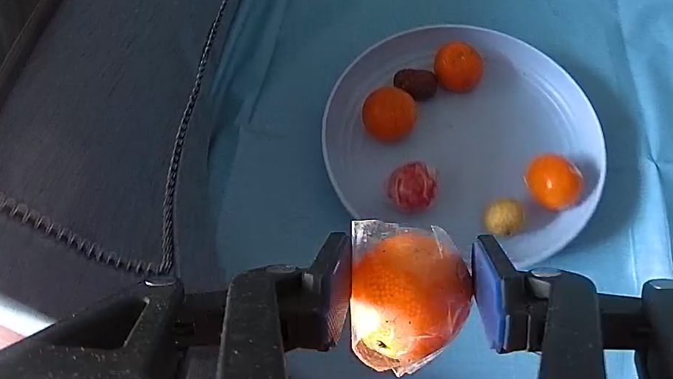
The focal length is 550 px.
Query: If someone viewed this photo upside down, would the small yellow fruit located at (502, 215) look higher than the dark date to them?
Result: yes
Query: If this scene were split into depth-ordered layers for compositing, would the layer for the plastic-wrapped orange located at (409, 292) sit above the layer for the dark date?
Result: yes
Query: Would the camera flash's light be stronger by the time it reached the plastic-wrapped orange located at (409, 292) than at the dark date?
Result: yes
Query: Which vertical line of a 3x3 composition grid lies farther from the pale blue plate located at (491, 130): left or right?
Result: left
